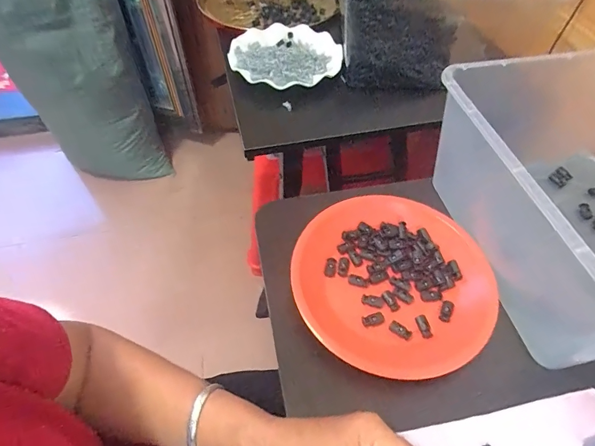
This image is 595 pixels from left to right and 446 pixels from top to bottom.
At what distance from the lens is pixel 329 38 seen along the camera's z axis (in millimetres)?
636

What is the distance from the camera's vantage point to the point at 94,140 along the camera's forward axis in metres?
1.428

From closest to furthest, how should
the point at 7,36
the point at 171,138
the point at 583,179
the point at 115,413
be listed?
the point at 115,413
the point at 583,179
the point at 7,36
the point at 171,138

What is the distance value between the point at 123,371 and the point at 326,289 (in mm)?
198

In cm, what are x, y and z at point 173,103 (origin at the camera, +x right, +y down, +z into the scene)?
(-51.7, -49.8, 153.1)

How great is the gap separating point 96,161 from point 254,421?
1.521m

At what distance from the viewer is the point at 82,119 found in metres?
1.379

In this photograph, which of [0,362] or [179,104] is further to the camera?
[179,104]

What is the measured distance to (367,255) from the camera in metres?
0.398

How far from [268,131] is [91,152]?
3.814 feet

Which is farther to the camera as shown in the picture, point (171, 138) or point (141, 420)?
point (171, 138)

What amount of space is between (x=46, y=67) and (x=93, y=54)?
15.7 cm

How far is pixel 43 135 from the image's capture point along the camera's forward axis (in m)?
1.595

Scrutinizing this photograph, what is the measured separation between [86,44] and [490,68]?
1.214 metres

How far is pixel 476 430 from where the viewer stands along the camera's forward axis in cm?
30.1

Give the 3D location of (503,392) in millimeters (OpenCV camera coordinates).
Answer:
(180, 148, 322)

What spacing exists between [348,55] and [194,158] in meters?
1.144

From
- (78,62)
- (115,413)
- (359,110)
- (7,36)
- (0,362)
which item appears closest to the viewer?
(0,362)

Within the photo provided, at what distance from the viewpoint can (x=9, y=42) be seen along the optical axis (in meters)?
1.080

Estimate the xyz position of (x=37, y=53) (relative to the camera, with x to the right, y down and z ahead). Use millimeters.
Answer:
(-796, -519, 1126)

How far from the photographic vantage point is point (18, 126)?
160.3cm

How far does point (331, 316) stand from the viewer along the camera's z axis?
345 mm

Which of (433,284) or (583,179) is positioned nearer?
(433,284)
